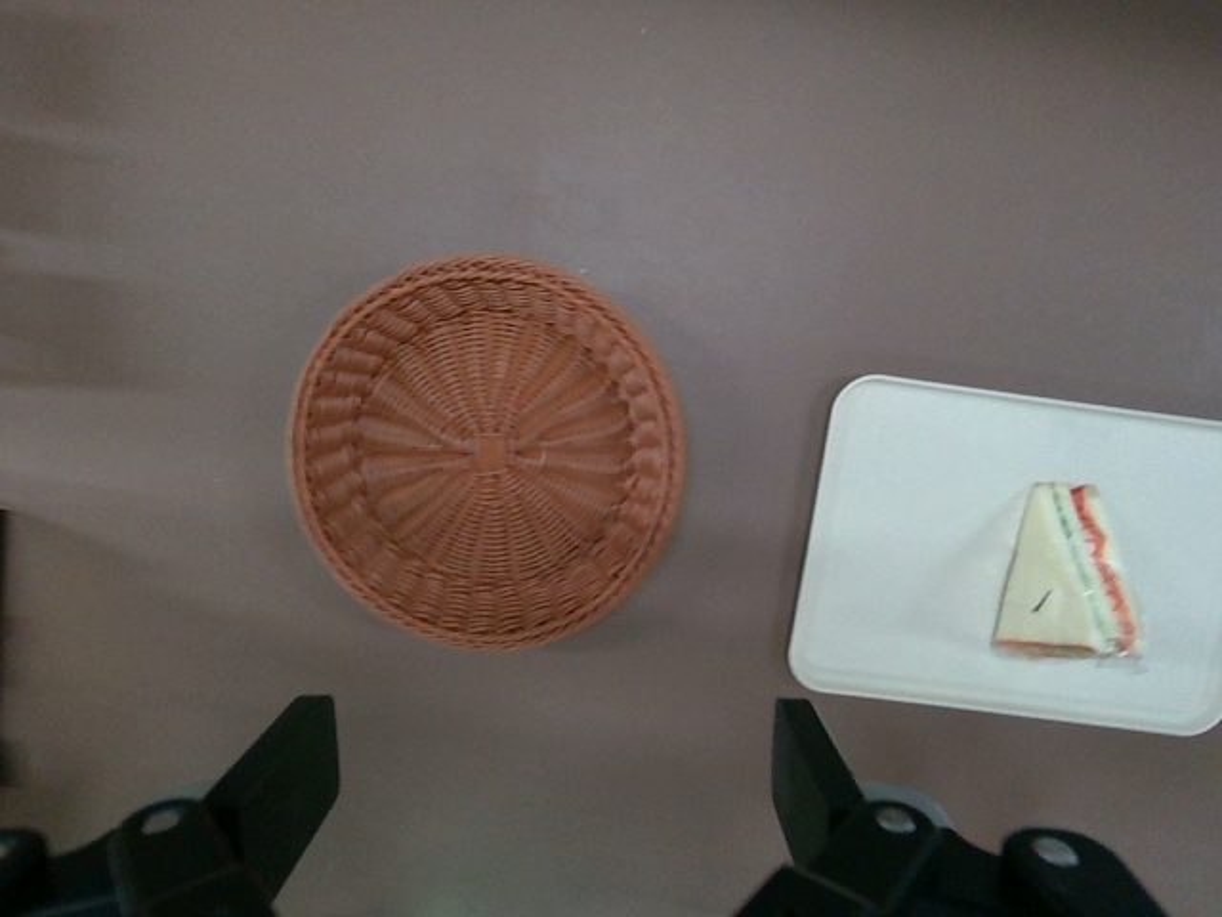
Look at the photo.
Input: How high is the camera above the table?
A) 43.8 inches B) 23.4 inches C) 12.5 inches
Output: B) 23.4 inches
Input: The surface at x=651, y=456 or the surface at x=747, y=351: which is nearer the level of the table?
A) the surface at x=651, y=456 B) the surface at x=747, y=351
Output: B) the surface at x=747, y=351
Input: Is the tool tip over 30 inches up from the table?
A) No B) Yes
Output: A) No
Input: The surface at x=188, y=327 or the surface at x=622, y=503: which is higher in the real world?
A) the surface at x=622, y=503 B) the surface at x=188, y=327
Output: A) the surface at x=622, y=503
